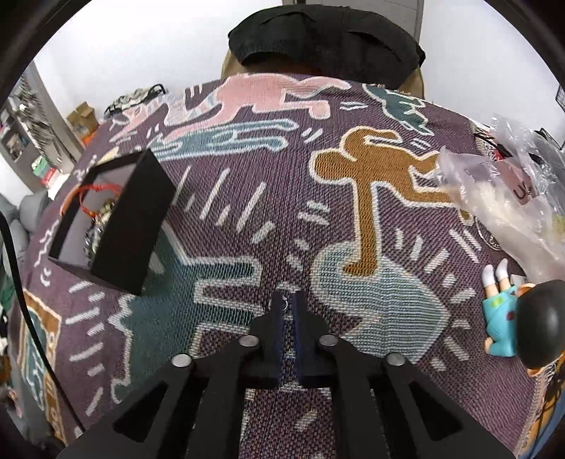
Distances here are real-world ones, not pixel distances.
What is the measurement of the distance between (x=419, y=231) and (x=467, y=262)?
0.187ft

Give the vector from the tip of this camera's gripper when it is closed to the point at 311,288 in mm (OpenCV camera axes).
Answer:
(17, -5, 17)

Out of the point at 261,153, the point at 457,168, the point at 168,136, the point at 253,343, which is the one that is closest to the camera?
the point at 253,343

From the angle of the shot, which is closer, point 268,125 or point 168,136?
point 268,125

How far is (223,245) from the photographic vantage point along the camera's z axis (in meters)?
0.17

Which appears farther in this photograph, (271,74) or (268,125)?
(271,74)

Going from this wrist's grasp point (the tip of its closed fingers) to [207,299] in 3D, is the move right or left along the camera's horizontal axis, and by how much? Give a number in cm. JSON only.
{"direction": "left", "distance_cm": 5.8}

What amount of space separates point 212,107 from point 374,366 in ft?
1.21

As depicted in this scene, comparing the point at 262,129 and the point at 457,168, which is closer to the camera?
the point at 457,168

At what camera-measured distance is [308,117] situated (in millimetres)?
245

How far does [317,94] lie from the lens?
0.27m

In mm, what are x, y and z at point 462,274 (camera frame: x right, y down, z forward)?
(149, 26, 138)

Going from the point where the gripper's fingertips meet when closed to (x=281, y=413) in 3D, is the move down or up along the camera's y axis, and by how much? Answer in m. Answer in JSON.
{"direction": "down", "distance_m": 0.072}

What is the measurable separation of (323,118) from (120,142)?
0.36 m

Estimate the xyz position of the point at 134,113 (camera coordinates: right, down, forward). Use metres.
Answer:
(-0.318, -0.272, 0.314)

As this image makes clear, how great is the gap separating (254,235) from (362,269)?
0.09m

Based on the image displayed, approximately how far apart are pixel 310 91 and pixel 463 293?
1.057 ft

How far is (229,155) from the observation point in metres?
0.22

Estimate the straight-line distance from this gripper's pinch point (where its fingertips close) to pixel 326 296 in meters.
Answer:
0.03

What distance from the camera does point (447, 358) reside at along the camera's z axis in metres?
0.11

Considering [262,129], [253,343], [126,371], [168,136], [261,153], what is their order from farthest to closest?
1. [168,136]
2. [262,129]
3. [261,153]
4. [126,371]
5. [253,343]

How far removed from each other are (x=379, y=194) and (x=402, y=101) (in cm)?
21.0

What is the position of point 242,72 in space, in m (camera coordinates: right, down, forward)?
(-0.103, -0.405, 0.393)

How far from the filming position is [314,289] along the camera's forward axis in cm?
14.6

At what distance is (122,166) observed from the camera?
16.4 cm

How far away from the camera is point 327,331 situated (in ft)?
0.30

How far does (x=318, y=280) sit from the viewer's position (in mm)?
149
